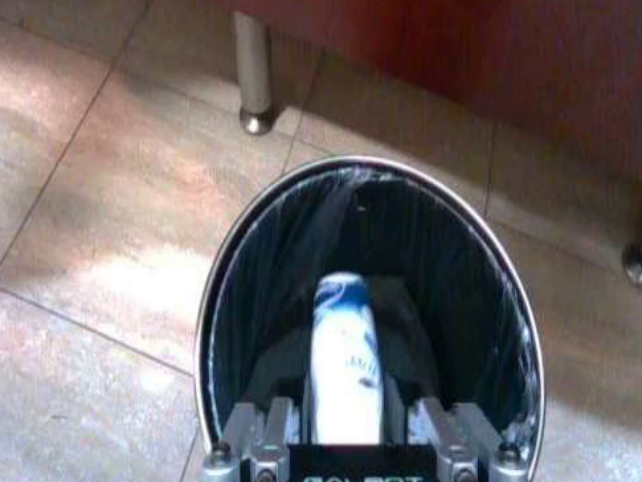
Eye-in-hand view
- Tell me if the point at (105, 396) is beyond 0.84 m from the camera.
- Nope
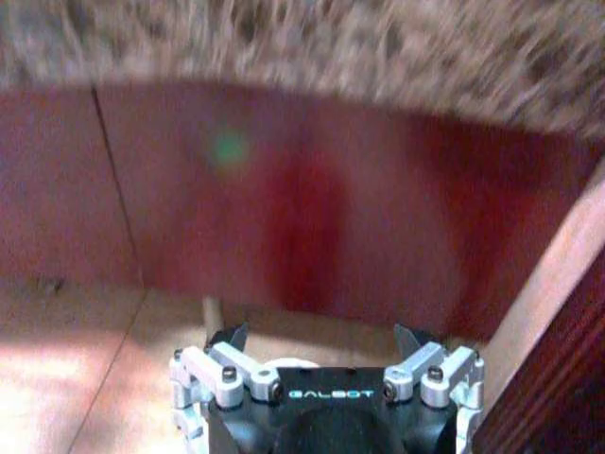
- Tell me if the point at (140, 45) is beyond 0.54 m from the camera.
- Nope
